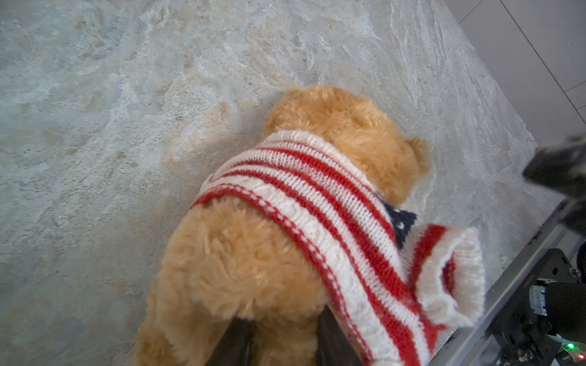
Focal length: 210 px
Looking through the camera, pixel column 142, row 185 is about eighteen centimetres away.
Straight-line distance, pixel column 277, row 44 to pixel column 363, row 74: thirteen centimetres.
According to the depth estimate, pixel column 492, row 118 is thirty-seven centimetres from the camera.
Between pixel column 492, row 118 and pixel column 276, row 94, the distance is forty-one centimetres.
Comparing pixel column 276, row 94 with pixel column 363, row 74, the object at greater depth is pixel column 363, row 74.
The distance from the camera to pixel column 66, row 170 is seventeen centimetres.
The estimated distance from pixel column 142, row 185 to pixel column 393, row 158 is twenty centimetres.
